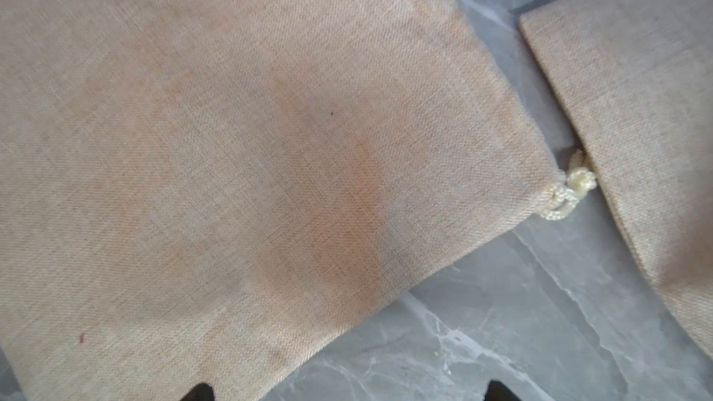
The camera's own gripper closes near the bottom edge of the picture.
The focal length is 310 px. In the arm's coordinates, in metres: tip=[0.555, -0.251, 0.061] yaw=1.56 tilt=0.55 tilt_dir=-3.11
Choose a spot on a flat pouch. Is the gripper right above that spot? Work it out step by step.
Flat pouch: pixel (212, 166)
Going straight down, the gripper lands at: (353, 353)
Gap right in the picture ≈ -0.062 m
Gap up in the picture ≈ 0.077 m
Picture right, in the arm's axes = (cos(yaw), sin(yaw)) = (cos(1.56), sin(1.56)) = (0.011, 1.000)
Picture up, in the arm's axes = (-sin(yaw), cos(yaw)) = (-1.000, 0.011)
Move = gap right × picture right + gap up × picture up = -0.062 × (0.011, 1.000) + 0.077 × (-1.000, 0.011) = (-0.078, -0.061) m
Goal = tip + move = (0.555, -0.251) + (-0.078, -0.061) = (0.477, -0.312) m
Distance to move = √((-0.078)² + (-0.061)²) = 0.099 m
Lined up (within 0.02 m)? 0.099 ≥ 0.02, so no
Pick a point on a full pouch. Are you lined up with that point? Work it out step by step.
Full pouch: pixel (696, 117)
Going straight down, the gripper lands at: (353, 353)
Gap right in the picture ≈ 0.125 m
Gap up in the picture ≈ 0.087 m
Picture right, in the arm's axes = (cos(yaw), sin(yaw)) = (cos(1.56), sin(1.56)) = (0.011, 1.000)
Picture up, in the arm's axes = (-sin(yaw), cos(yaw)) = (-1.000, 0.011)
Move = gap right × picture right + gap up × picture up = 0.125 × (0.011, 1.000) + 0.087 × (-1.000, 0.011) = (-0.086, 0.126) m
Goal = tip + move = (0.555, -0.251) + (-0.086, 0.126) = (0.469, -0.125) m
Distance to move = √((-0.086)² + 0.126²) = 0.153 m
Lined up (within 0.02 m)? 0.153 ≥ 0.02, so no
